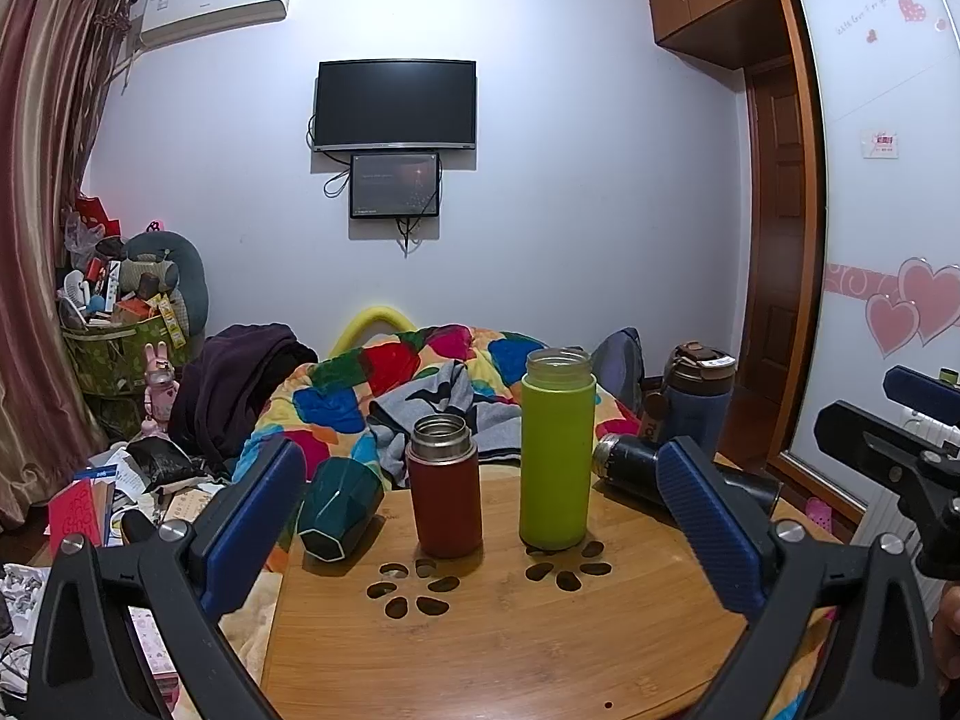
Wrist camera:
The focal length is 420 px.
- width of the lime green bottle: 0.060 m
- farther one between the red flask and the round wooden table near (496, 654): the red flask
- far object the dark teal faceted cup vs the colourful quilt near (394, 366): the colourful quilt
